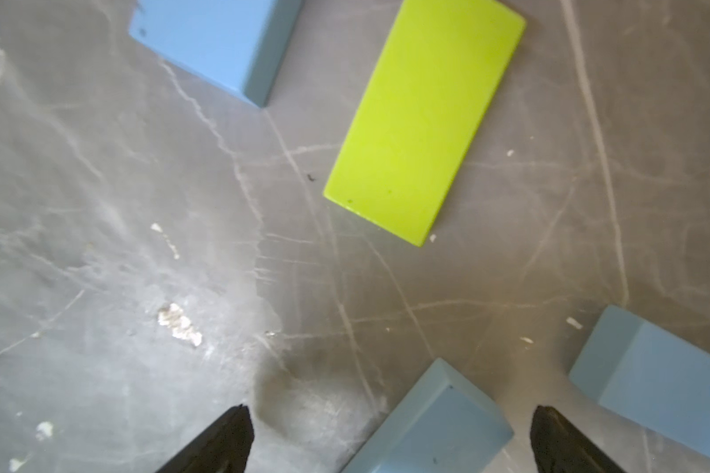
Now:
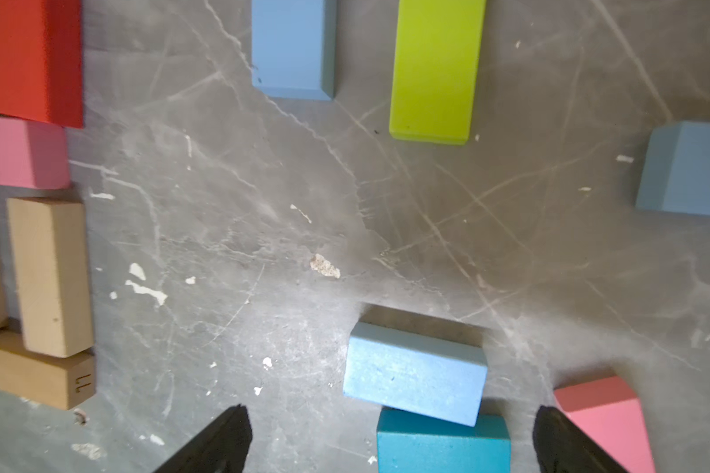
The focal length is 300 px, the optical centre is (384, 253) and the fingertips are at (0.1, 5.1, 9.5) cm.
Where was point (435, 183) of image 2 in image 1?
[366, 272]
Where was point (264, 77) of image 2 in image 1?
[151, 33]
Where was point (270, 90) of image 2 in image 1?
[162, 55]
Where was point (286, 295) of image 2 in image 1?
[105, 345]
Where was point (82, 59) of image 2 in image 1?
out of view
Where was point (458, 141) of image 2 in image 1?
[410, 241]
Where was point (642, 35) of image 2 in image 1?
[629, 204]
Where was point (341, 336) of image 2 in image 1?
[176, 423]
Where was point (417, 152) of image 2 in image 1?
[355, 225]
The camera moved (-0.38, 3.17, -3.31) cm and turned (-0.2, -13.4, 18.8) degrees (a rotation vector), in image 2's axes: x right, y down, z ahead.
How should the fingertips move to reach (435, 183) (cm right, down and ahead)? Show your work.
In image 1: (366, 272)
Lens distortion: small
Corrected for the turn = (366, 272) rotated by (0.2, 13.4, -18.8) degrees = (443, 265)
Disparity in y = 265 - 183 = 82 px
Pixels from centre = 265 - 253 = 12 px
Depth = (focal length · move down - pixels from centre · move ahead) / disparity = (300 · 3.17 - 12 · (-3.31)) / 82 = (951 - (-39.72)) / 82 = 990.72 / 82 = 12.1 cm
Right of the camera ≈ 2.1 cm
Down from the camera ≈ -2.6 cm
Offset = (right, down, depth) - fingertips = (2.1, -2.6, 12.1) - (0.1, 5.1, 9.5) = (2.0, -7.7, 2.6) cm
Between the fingers? no
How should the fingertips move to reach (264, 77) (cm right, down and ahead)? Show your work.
In image 1: (151, 33)
Lens distortion: small
Corrected for the turn = (151, 33) rotated by (0.2, 13.4, -18.8) degrees = (200, 128)
Disparity in x = 200 - 264 = -64 px
Pixels from centre = 200 - 384 = -184 px
Depth = (focal length · move right - pixels from centre · move ahead) / disparity = (300 · (-0.38) - (-184) · (-3.31)) / (-64) = (-114 - 609.04) / (-64) = -723.04 / (-64) = 11.3 cm
Right of the camera ≈ -4.6 cm
Down from the camera ≈ -6.2 cm
Offset = (right, down, depth) - fingertips = (-4.6, -6.2, 11.3) - (0.1, 5.1, 9.5) = (-4.7, -11.3, 1.8) cm
Between the fingers? no
